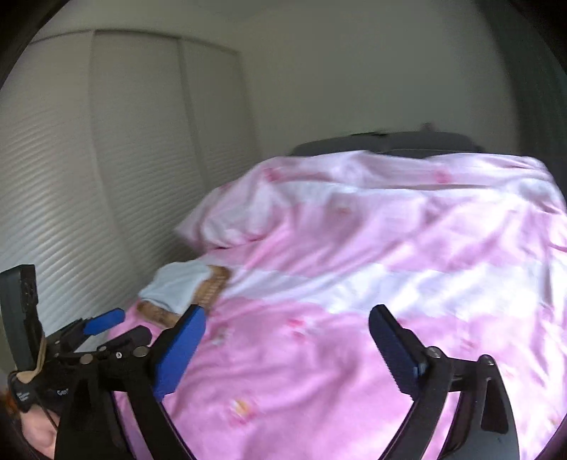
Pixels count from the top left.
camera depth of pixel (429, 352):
6.6 cm
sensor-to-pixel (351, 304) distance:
46.4 cm
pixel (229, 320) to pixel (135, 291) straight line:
105.5 cm
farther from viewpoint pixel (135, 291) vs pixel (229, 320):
pixel (135, 291)
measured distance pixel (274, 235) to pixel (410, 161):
51.9 cm
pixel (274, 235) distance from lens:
72.9 cm
